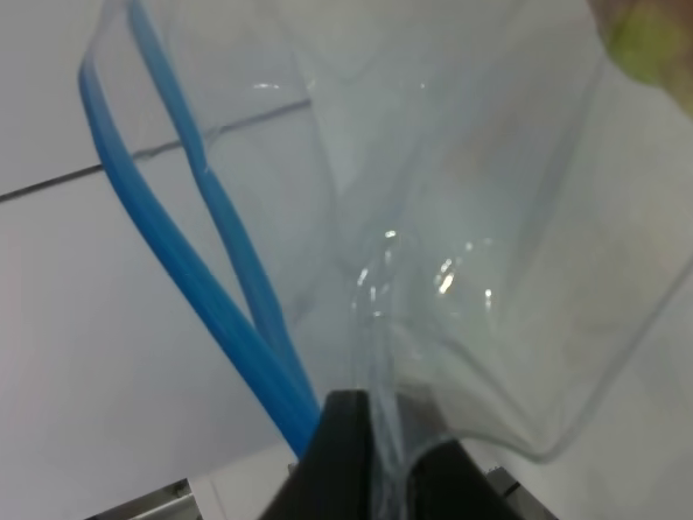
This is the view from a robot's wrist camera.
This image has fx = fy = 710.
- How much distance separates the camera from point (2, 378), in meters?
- I'd estimate 0.464 m.
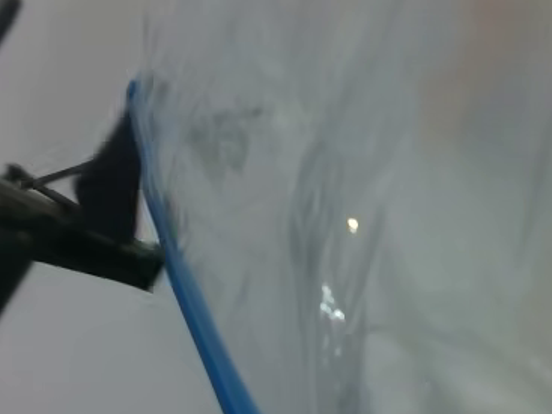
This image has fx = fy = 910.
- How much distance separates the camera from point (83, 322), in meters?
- I'd estimate 0.484 m.
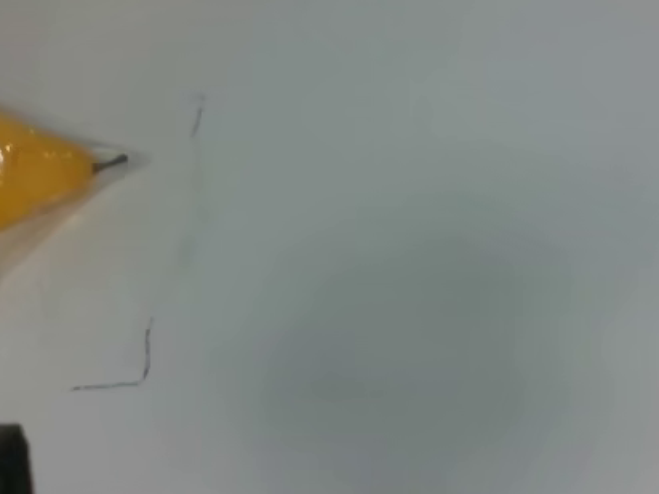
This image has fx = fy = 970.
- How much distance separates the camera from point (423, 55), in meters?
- I'd estimate 0.608 m.
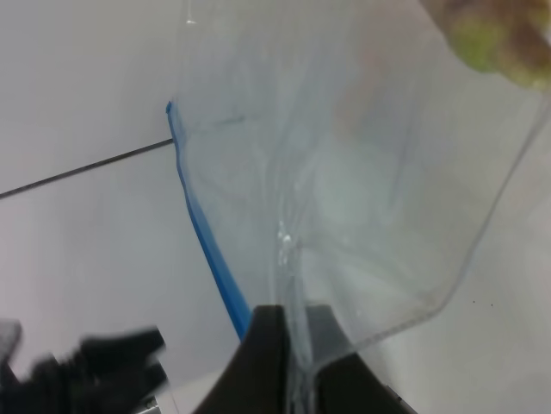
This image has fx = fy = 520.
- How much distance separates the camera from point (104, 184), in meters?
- I'd estimate 0.462 m.
